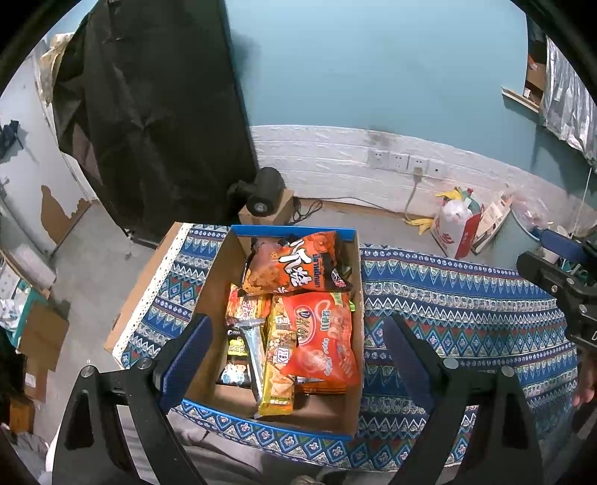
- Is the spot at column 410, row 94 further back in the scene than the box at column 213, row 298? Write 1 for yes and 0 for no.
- 1
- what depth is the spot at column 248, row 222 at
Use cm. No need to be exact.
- 98 centimeters.
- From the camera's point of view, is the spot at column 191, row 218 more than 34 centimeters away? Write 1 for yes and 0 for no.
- 1
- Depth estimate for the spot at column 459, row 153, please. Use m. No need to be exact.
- 0.68 meters.
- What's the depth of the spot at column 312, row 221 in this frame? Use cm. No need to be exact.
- 106 centimeters.
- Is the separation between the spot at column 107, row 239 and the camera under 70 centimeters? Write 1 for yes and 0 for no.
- 0
